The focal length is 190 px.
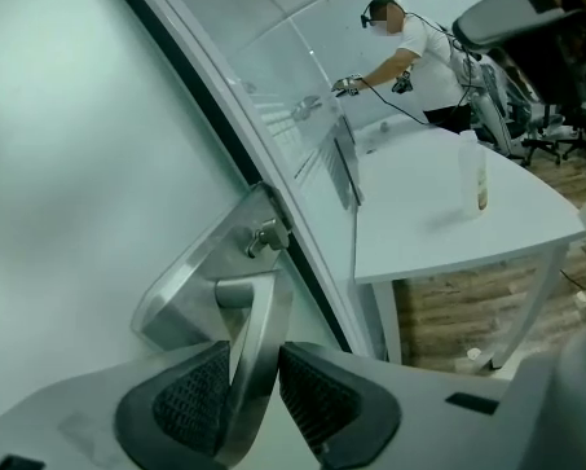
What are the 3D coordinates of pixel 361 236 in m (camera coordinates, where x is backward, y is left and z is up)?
(-0.582, -0.204, -0.003)

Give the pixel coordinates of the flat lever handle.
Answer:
[260,325]

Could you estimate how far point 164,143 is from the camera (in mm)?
137

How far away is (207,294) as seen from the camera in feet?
0.392

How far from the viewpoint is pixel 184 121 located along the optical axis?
0.158 meters

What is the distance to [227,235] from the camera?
14.6cm

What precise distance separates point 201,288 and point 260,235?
0.065 metres

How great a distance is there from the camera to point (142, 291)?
0.338ft

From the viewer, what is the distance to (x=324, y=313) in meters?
0.319

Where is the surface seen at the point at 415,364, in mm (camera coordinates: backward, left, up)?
(-792, -623, -606)

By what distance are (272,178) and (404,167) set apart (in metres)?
0.831

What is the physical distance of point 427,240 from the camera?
0.461m

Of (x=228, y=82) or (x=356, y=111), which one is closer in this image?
(x=228, y=82)

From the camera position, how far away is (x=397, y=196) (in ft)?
2.188

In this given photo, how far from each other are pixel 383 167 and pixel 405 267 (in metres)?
0.649

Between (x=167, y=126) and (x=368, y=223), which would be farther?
(x=368, y=223)

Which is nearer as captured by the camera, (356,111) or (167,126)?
(167,126)

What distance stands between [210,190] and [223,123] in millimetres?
78
